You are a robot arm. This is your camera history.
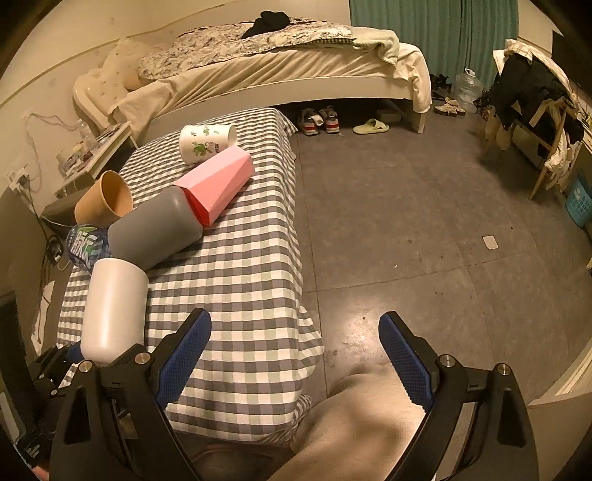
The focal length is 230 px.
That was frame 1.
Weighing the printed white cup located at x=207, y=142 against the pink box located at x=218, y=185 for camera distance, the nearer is the pink box.
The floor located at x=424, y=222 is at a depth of 83 cm.
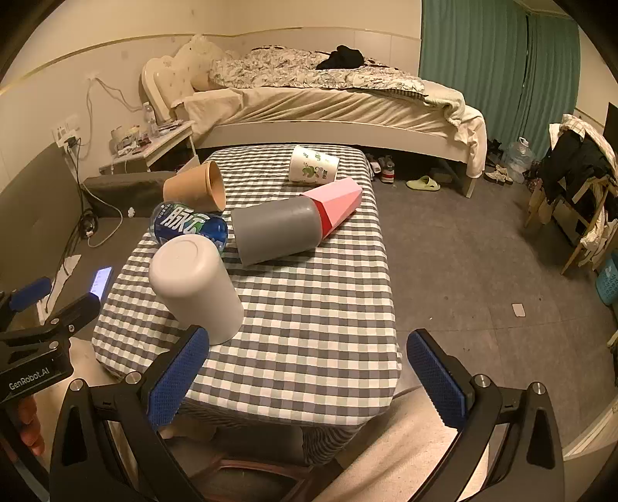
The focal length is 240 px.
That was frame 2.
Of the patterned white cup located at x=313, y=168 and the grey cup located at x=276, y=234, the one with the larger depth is the patterned white cup.
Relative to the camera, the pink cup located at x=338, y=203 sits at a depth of 30 cm.
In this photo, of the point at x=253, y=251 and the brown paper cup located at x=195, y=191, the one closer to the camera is the point at x=253, y=251.
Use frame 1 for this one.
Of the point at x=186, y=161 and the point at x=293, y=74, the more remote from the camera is the point at x=293, y=74.
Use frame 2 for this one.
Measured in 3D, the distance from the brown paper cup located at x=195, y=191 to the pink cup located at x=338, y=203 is 21 cm.
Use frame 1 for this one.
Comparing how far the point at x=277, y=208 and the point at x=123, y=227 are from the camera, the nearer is the point at x=123, y=227.
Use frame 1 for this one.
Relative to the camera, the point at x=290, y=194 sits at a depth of 33 cm.
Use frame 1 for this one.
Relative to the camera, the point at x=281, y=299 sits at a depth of 20 cm.
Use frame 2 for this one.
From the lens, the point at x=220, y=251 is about 31 cm away.
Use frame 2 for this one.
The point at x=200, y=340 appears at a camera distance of 9 cm.
